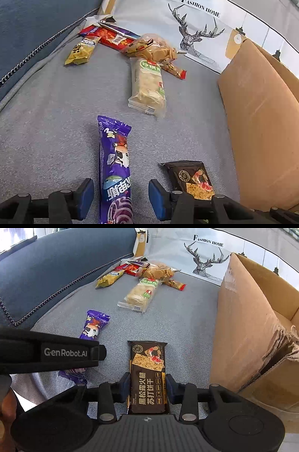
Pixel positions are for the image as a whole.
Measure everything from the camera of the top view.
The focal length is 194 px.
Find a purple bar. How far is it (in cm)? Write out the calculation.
Pixel: (116, 171)
Opposite edges: (99, 176), (130, 175)
Size in pixels = √((130 - 99)² + (176 - 175)²) = 31 px
Physical size ≈ 2.6 cm
Depth = focal length × physical size / size in pixels = 194 × 2.6 / 31 = 16.3 cm
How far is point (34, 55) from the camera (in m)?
0.229
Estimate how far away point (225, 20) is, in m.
0.472
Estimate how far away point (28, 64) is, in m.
0.224
